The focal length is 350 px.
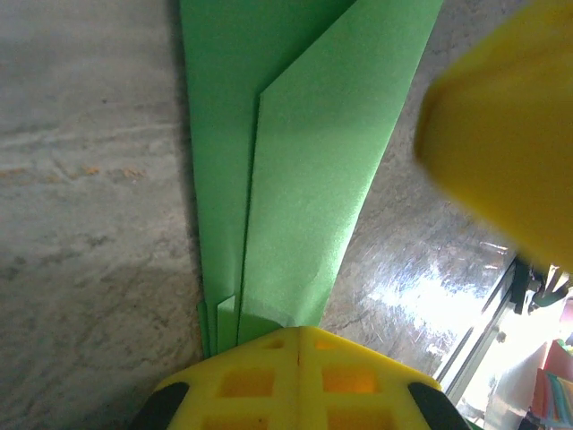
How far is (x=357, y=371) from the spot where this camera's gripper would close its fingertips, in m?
0.026

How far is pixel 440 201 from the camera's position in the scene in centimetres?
14.2

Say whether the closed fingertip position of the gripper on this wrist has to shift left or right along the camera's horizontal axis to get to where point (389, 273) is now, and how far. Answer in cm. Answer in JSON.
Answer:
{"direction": "right", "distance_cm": 3.4}

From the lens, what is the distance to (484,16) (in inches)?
5.09

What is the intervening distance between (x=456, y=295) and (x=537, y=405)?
0.639 metres

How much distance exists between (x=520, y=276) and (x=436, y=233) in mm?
194

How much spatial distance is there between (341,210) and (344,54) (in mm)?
36

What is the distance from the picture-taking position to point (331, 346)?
78mm

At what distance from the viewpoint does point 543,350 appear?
1.926ft

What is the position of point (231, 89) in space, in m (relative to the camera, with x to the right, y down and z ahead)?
(-0.010, -0.022, 0.061)

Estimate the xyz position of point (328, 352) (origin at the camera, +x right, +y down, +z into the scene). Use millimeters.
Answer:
(8, 29, 75)

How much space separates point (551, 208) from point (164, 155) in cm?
5.7

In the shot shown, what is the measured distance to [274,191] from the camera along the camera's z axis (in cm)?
7.3

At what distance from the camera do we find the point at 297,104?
0.071 metres

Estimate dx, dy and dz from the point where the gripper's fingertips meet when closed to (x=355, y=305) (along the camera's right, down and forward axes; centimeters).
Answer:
(2.0, -0.6, 2.1)

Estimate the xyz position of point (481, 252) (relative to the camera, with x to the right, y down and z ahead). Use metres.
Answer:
(0.110, 0.021, 0.202)

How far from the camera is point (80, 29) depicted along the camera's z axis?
0.150ft

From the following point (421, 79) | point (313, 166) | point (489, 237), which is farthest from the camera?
point (489, 237)

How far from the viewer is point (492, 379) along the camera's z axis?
0.320 m

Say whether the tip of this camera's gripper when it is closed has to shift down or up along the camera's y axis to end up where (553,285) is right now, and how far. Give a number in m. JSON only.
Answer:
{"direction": "down", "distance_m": 0.026}

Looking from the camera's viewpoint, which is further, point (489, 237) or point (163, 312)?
point (489, 237)

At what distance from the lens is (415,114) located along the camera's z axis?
11.1 cm

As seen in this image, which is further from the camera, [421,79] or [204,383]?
[421,79]

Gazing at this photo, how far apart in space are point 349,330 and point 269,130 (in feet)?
0.250

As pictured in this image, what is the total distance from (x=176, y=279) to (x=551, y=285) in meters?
0.346

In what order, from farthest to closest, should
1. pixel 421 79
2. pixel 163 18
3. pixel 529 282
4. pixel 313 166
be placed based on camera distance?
pixel 529 282
pixel 421 79
pixel 313 166
pixel 163 18

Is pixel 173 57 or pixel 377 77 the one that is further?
pixel 377 77
